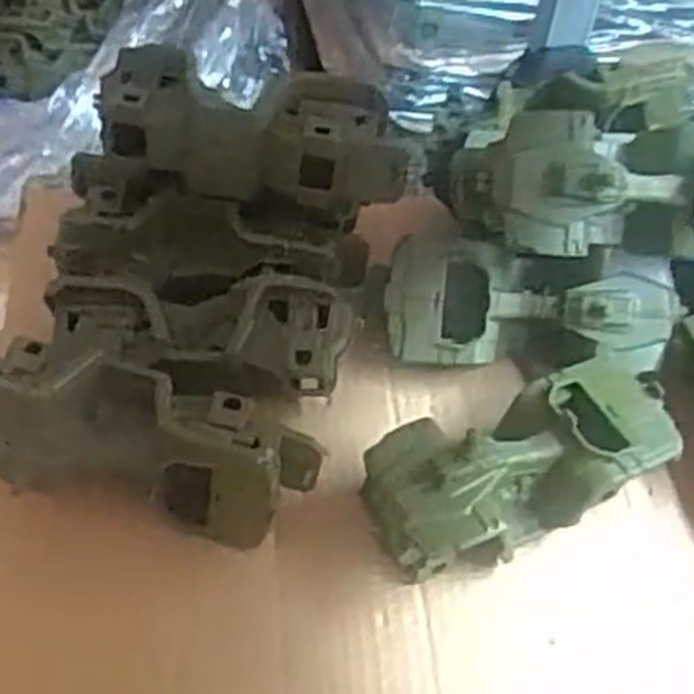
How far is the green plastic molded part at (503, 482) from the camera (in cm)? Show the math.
Endpoints: (373, 526), (674, 422)
Physical span: about 17.6 cm
Span in the image = sqrt((674 - 373)^2 + (526 - 422)^2) = 318 px
Focal length: about 1010 px
Distance from the camera = focal length * physical span / span in the image = 1010 * 17.6 / 318 = 55.9 cm
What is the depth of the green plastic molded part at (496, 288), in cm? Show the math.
Endpoints: (383, 300), (678, 301)
Physical span: about 18.1 cm
Span in the image = sqrt((678 - 383)^2 + (301 - 300)^2) = 295 px
Distance from the camera = focal length * physical span / span in the image = 1010 * 18.1 / 295 = 62.0 cm
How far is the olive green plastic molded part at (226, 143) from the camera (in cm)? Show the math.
Endpoints: (74, 159), (414, 186)
Physical span: about 21.1 cm
Span in the image = sqrt((414 - 74)^2 + (186 - 159)^2) = 341 px
Distance from the camera = focal length * physical span / span in the image = 1010 * 21.1 / 341 = 62.5 cm
